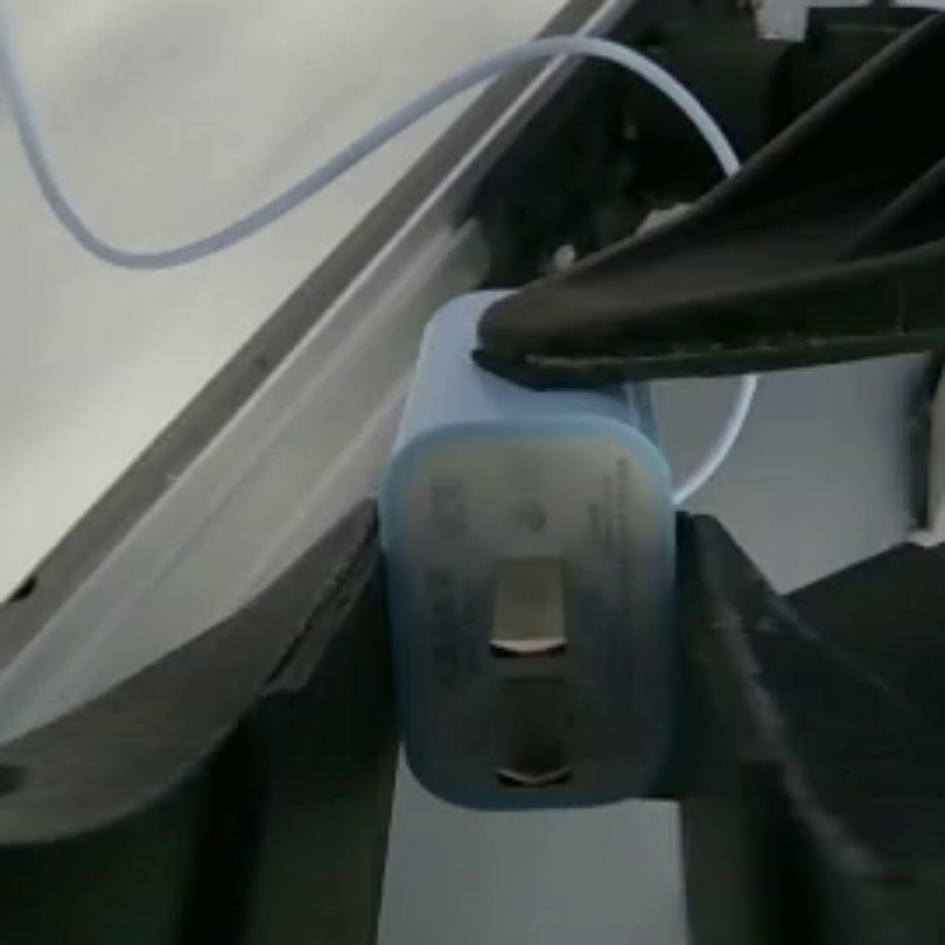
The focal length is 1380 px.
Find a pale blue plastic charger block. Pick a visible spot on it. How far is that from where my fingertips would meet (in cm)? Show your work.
Where the fingertips would meet: at (542, 536), depth ≈ 14.9 cm
Pale blue plastic charger block: at (533, 488), depth ≈ 12.5 cm
Ahead = object depth − fingertip depth = 12.5 − 14.9 = -2.4 cm
Right of the fingertips ≈ 0.0 cm
Down from the fingertips ≈ -0.7 cm
Straight-line distance = √(ahead² + right² + down²) = √((-2.4)² + 0.0² + (-0.7)²) = 2.5 cm
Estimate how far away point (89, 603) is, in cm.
32.9
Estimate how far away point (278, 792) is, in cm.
8.8
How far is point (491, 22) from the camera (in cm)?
43.6
